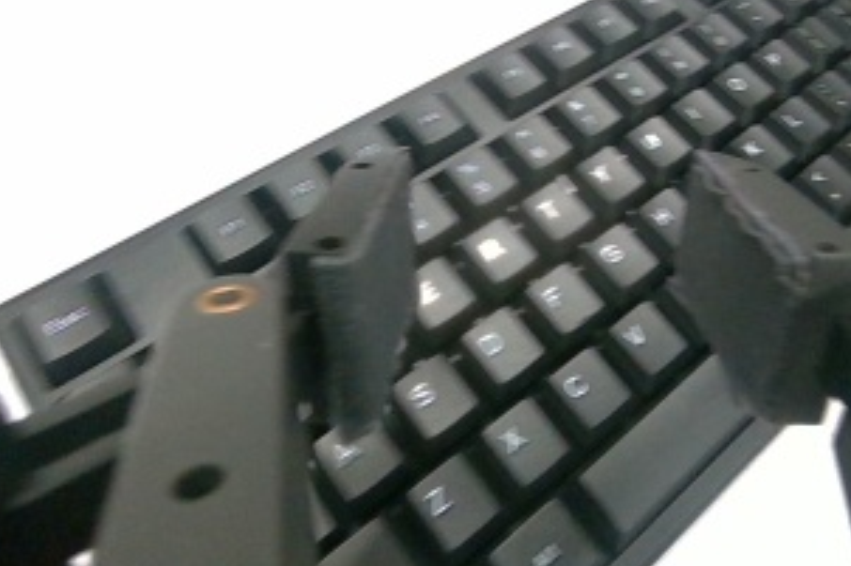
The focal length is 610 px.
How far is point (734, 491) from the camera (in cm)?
14.8
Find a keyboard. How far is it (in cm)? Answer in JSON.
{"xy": [770, 52], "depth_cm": 19.3}
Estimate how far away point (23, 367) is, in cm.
12.5
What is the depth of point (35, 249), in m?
0.16
